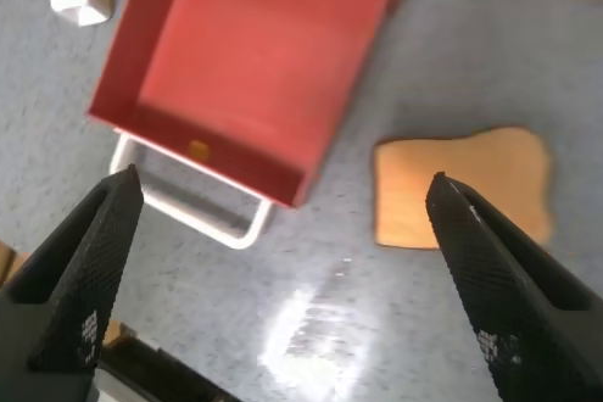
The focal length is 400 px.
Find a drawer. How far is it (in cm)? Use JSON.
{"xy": [245, 71], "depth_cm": 35.0}
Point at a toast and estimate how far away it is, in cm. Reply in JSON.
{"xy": [406, 193], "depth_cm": 29.7}
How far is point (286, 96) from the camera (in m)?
0.339
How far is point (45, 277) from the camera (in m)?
0.080
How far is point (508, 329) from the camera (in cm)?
8.2
